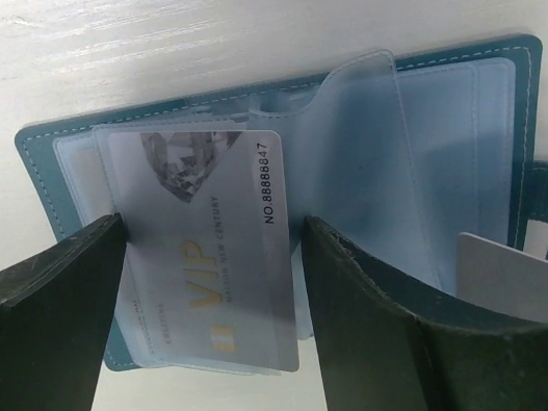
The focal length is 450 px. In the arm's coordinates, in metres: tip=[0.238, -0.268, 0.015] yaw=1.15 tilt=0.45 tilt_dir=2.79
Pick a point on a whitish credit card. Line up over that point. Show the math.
Whitish credit card: pixel (198, 193)
Where the gripper would land: (213, 222)
Error right in the picture ≈ -0.004 m
Error up in the picture ≈ 0.015 m
Picture right, in the arm's axes = (cos(yaw), sin(yaw)) = (cos(1.15), sin(1.15)) = (0.408, 0.913)
Picture up, in the arm's axes = (-sin(yaw), cos(yaw)) = (-0.913, 0.408)
Move = error right × picture right + error up × picture up = -0.004 × (0.408, 0.913) + 0.015 × (-0.913, 0.408) = (-0.015, 0.002) m
Goal = tip + move = (0.238, -0.268) + (-0.015, 0.002) = (0.223, -0.266) m
Length of the move = √((-0.015)² + 0.002²) = 0.015 m
Lined up to begin with (within 0.02 m)? 0.015 < 0.02, so yes
